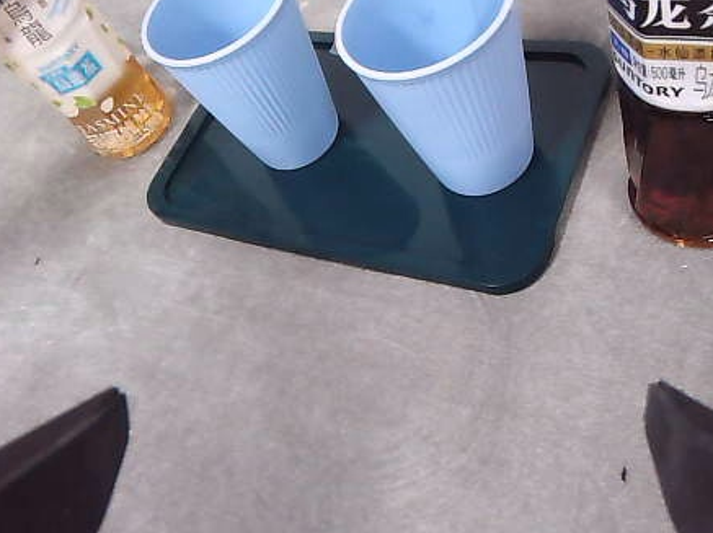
Along the gripper's pointing direction, would the jasmine bottle at (x=66, y=39) lie beyond a 60 centimetres advance? Answer in JSON.
Answer:
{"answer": false}
up or down, tool frame, gripper line to the oolong bottle at (x=700, y=39), how far
(in centimeters) Answer in JSON. Use signs: + is down.
Answer:
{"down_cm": -4.4}
Fingertips to the tray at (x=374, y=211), what's the distance in centimeters? Answer in JSON.
Answer:
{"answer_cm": 29.2}
Still short of the oolong bottle at (x=700, y=39) after the jaws advance 30 centimetres straight ahead? Answer in JSON.
Answer:
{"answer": false}
Should you shift left or right to be lined up with the oolong bottle at (x=700, y=39)? Answer in JSON.
Answer:
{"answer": "right"}
Does reaching the jasmine bottle at (x=66, y=39) mean moving the hand left or right? Answer in JSON.
Answer:
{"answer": "left"}
